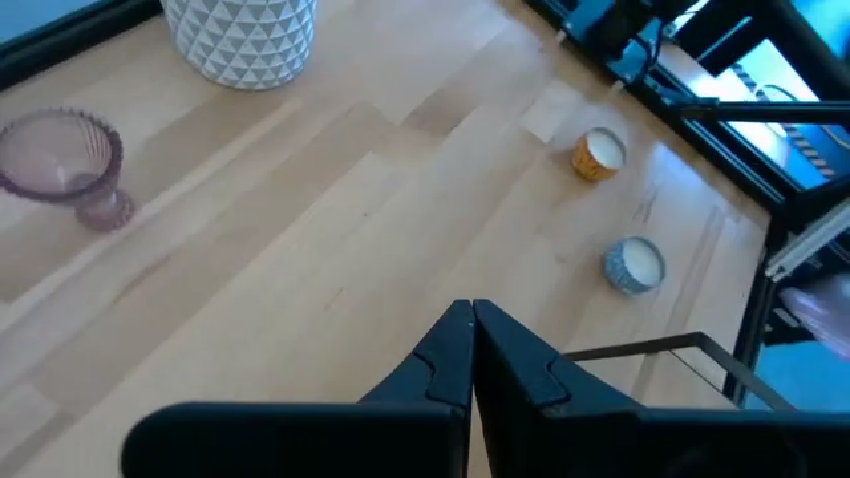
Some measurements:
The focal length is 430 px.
need width of the blue patterned round container at (635, 270)
A: 10 cm B: 6 cm C: 25 cm D: 16 cm
B: 6 cm
Looking at this photo, what's the depth of the blue patterned round container at (635, 270)?
A: 6 cm B: 11 cm C: 46 cm D: 23 cm
C: 46 cm
